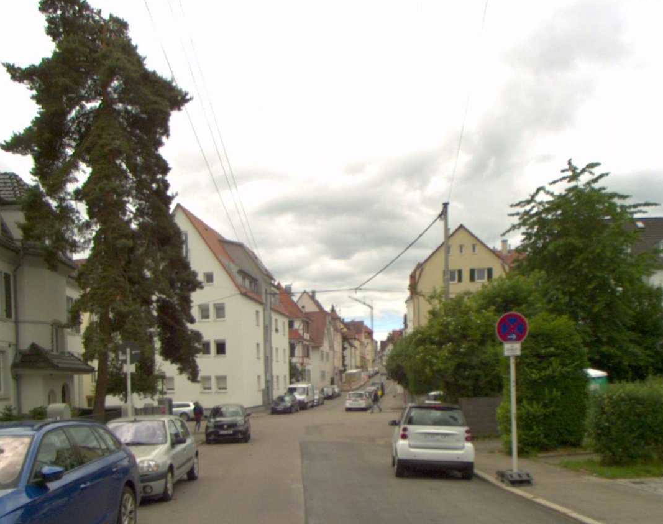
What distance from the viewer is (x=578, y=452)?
1348cm

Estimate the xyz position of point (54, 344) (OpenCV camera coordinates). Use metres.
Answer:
(-12.61, 3.61, 24.92)

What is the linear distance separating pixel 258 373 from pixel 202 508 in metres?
38.9

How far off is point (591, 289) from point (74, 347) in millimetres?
25557

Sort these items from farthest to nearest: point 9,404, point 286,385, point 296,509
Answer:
point 286,385, point 9,404, point 296,509

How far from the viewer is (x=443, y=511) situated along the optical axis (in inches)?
301

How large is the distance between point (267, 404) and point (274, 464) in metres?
36.3

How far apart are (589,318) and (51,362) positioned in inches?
932

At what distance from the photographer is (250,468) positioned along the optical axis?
1333 cm

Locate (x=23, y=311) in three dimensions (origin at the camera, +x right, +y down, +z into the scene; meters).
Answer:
(-13.00, 2.03, 23.30)

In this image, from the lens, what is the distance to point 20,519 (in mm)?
3773

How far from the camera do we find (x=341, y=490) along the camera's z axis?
9.45 meters

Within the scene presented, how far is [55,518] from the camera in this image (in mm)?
4195

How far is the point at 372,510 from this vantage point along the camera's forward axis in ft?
25.1

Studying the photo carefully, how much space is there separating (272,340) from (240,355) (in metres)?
9.23

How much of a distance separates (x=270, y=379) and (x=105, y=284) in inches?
1229

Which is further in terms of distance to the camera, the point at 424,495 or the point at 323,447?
the point at 323,447

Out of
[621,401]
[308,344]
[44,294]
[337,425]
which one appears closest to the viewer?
[621,401]

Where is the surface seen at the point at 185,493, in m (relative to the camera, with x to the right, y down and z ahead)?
(-2.82, 4.31, 9.95)

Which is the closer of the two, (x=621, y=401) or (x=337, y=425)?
(x=621, y=401)

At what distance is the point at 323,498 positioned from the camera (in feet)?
29.7

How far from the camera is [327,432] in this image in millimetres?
24042

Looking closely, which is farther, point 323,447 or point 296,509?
point 323,447
